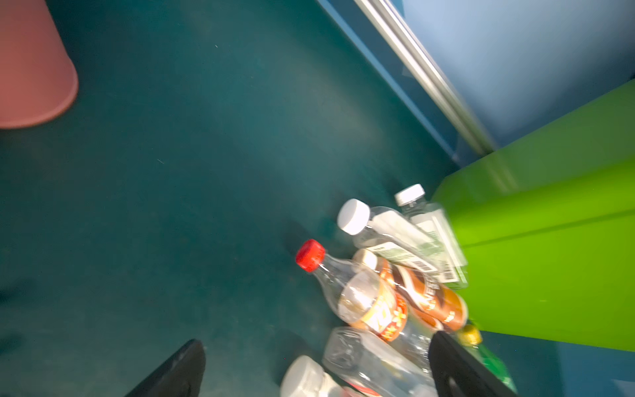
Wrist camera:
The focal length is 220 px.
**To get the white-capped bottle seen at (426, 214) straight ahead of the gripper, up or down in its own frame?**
Down.

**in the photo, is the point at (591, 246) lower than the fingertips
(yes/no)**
No.

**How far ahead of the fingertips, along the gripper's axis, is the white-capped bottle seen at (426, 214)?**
Around 22.2 centimetres.

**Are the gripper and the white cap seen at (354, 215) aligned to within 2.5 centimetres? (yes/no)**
No.

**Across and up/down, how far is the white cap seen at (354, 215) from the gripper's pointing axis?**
5.0 centimetres to the right; 2.7 centimetres down.

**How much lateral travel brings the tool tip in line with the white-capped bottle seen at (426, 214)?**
16.8 centimetres to the right.

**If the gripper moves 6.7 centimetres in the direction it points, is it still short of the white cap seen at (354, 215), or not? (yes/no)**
Yes.

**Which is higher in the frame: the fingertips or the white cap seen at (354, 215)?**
The white cap seen at (354, 215).

